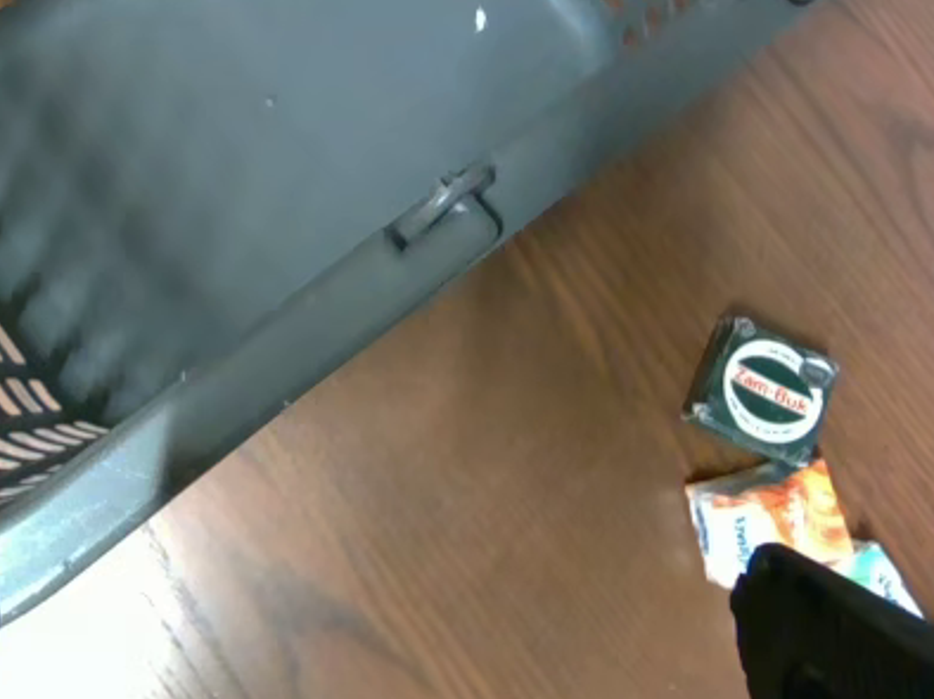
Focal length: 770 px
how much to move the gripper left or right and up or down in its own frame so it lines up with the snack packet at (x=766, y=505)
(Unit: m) right 0.211 meters / down 0.187 meters
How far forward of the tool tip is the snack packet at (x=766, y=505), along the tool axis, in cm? about 24.2 centimeters
